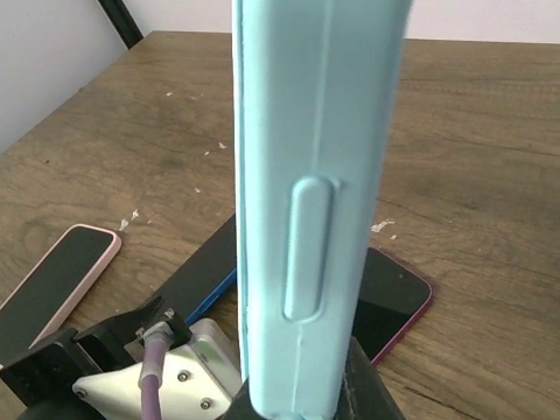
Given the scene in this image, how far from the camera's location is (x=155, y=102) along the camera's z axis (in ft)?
2.19

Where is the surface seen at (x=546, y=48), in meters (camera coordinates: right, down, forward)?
(0.286, -0.173, 0.466)

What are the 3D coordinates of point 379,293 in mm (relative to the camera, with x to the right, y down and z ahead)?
(73, 61, 331)

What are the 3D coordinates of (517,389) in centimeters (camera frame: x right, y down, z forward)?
(14.3, 10.8, 26.7)

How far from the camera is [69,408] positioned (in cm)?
24.5

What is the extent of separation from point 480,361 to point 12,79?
79.7 centimetres

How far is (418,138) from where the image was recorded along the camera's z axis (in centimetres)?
43.8

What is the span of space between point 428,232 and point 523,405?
0.466 ft

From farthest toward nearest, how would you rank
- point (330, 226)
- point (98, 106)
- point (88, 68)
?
point (88, 68) > point (98, 106) > point (330, 226)

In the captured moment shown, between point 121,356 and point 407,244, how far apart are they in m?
0.22

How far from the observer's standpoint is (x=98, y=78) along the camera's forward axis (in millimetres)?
790

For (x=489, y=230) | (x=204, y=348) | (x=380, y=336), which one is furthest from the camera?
(x=489, y=230)

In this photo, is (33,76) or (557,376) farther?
(33,76)

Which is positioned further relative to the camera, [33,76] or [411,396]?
[33,76]

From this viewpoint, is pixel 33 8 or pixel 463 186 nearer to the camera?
pixel 463 186

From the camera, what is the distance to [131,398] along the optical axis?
0.24m

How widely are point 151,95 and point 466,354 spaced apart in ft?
1.87

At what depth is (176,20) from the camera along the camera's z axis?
0.80 metres

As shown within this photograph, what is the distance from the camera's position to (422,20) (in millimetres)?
539

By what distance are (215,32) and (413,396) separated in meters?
0.67

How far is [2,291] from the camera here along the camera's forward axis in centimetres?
49.0

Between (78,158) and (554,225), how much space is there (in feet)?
1.86

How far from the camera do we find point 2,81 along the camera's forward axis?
0.74 m
